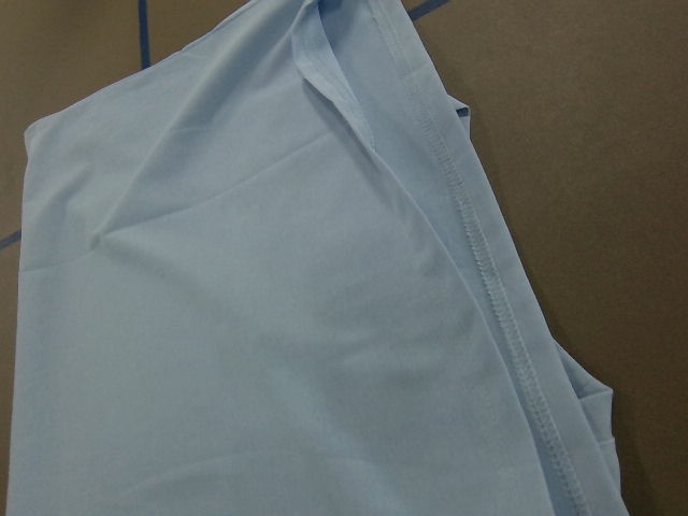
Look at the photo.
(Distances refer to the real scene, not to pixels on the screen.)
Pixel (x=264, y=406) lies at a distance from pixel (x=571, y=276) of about 0.169 meters.
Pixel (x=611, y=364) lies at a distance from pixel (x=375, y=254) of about 0.123 meters.
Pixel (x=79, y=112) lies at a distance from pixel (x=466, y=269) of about 0.389 meters.
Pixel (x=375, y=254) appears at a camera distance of 0.271 meters.
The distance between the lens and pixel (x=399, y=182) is 0.279 meters.
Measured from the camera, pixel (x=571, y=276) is 0.225 meters away.
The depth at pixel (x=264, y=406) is 0.269 meters.
